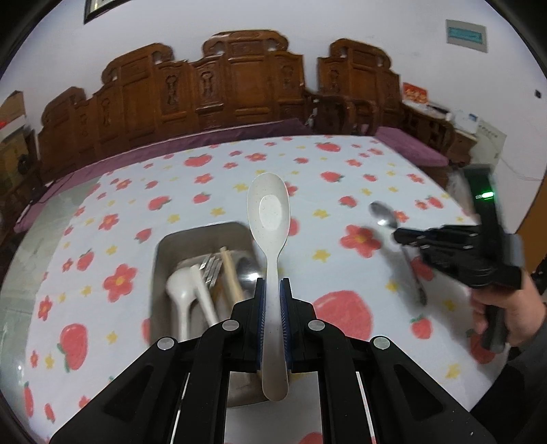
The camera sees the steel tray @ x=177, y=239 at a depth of 10 inches.
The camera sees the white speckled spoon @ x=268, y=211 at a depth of 6 inches.
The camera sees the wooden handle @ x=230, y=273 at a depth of 10 inches.
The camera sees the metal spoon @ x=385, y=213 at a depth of 10 inches.
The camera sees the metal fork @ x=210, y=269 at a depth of 11 inches.
